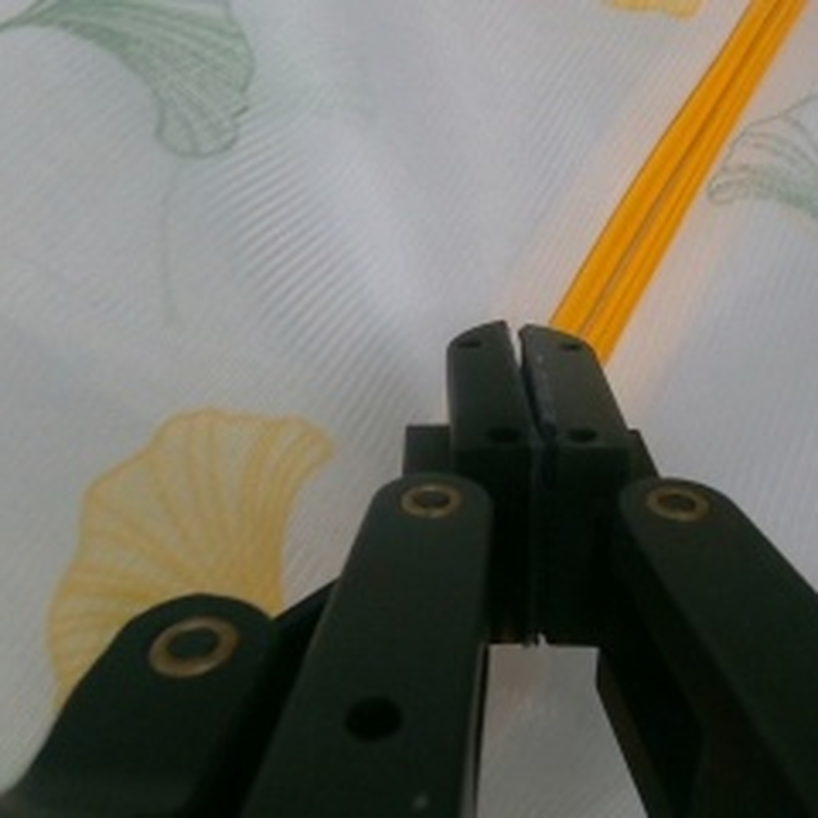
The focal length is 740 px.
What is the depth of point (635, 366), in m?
0.120
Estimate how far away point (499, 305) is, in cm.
12.1
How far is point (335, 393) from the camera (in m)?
0.112
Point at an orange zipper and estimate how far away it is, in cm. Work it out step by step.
Position in the image: (669, 175)
Endpoints: (653, 153), (704, 181)
Apparent size = sqrt((704 - 653)**2 + (181 - 153)**2) = 58 px
Actual size ~ 1.0 cm
Distance = focal length * actual size / apparent size = 740 * 1.0 / 58 = 12.8 cm
